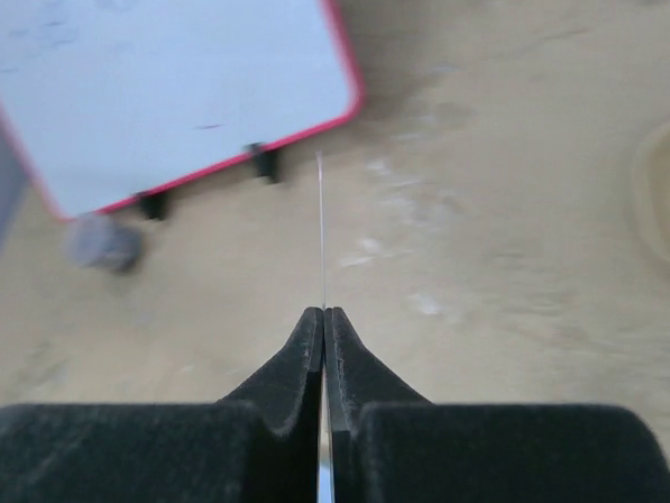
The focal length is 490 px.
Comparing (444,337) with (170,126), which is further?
(170,126)

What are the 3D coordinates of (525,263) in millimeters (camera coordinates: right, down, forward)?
(139, 9, 356)

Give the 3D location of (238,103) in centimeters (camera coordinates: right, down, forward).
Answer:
(-8.7, -13.3, 44.3)

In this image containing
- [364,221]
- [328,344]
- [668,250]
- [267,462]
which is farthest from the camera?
[364,221]

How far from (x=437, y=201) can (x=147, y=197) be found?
308mm

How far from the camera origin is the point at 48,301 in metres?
0.599

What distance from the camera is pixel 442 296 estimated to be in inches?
14.84

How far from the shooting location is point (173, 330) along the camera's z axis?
0.492 m

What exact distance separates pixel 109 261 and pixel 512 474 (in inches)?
21.52

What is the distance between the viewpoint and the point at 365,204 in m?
0.432

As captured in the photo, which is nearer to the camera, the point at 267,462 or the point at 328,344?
the point at 267,462

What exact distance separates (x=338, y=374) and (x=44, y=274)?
0.646 metres

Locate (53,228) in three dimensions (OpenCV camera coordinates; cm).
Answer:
(-37.3, -3.0, 63.7)

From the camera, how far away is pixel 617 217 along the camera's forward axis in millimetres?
337

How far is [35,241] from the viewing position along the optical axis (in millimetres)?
649

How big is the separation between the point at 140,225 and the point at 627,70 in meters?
0.492

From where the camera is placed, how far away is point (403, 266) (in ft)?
1.308

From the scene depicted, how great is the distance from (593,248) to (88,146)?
49.8 centimetres

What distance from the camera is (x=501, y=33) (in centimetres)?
41.9

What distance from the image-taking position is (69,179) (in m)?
0.557

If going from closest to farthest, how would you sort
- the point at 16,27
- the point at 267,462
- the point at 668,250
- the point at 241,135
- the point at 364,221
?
the point at 267,462
the point at 668,250
the point at 364,221
the point at 241,135
the point at 16,27

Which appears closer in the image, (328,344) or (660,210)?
(328,344)

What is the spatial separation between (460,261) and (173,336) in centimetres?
29.5
